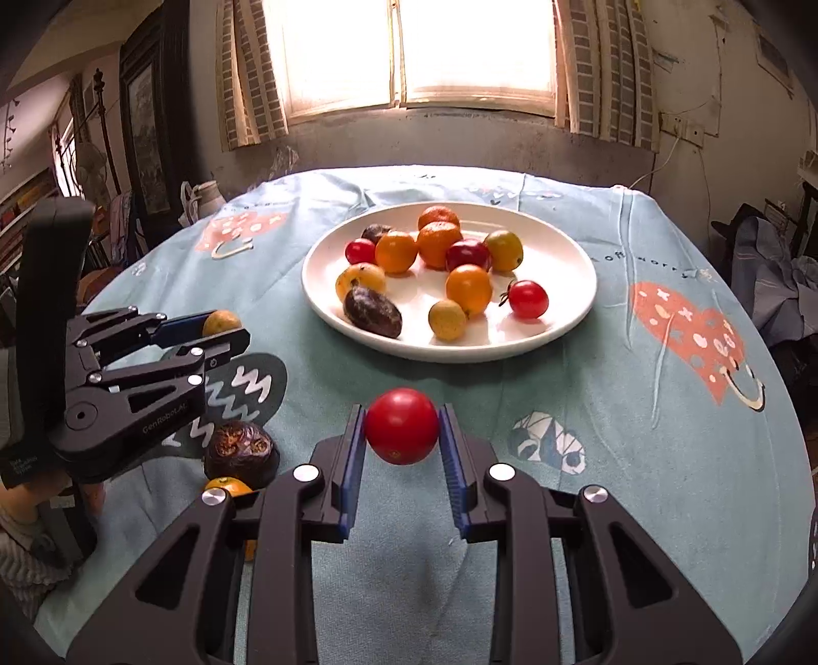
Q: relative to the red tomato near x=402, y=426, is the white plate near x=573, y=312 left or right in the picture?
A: right
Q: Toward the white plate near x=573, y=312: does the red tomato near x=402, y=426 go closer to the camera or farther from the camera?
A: farther
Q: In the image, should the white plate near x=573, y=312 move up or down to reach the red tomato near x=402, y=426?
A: down
